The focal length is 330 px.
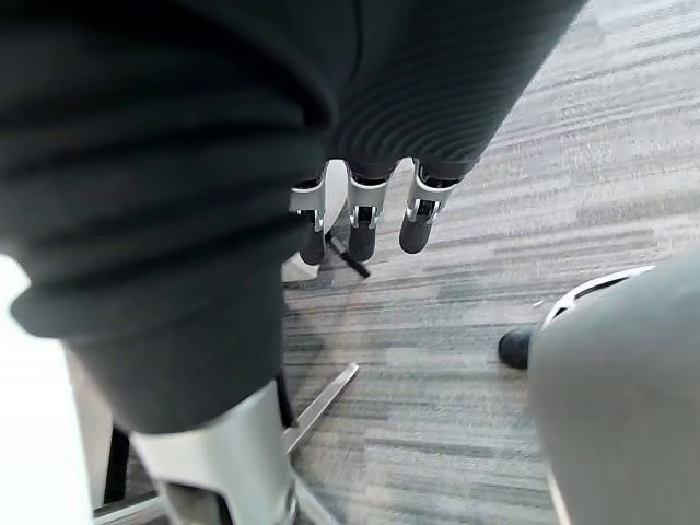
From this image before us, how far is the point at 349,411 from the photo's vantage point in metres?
0.64

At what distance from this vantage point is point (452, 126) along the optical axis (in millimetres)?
72

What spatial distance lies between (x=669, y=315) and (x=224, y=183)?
184 mm

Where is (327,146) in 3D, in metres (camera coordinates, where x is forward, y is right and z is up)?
(0.068, -0.003, 0.026)

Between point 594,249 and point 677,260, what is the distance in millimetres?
440

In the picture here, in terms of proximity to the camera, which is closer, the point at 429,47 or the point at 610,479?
the point at 429,47

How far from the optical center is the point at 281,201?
0.06 metres

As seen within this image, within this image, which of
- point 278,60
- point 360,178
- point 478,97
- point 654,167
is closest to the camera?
point 278,60

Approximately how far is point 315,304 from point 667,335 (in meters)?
0.62

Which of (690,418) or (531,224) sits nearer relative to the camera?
(690,418)

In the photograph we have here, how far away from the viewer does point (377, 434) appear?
0.60 meters

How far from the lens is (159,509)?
0.41 metres

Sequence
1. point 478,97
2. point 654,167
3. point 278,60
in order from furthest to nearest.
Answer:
1. point 654,167
2. point 478,97
3. point 278,60

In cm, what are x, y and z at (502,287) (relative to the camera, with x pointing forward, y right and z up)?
(56.7, 27.7, -2.1)

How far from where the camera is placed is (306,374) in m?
0.69

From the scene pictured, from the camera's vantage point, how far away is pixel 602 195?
1.742ft

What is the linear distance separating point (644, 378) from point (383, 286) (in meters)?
0.52

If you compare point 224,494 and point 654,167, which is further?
point 654,167

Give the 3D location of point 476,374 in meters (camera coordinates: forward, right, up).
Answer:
(0.556, 0.228, -0.168)

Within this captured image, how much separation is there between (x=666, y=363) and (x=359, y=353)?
0.54 meters

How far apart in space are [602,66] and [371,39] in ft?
2.51

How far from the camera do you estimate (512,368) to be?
535 mm

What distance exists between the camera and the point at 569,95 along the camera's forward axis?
583mm
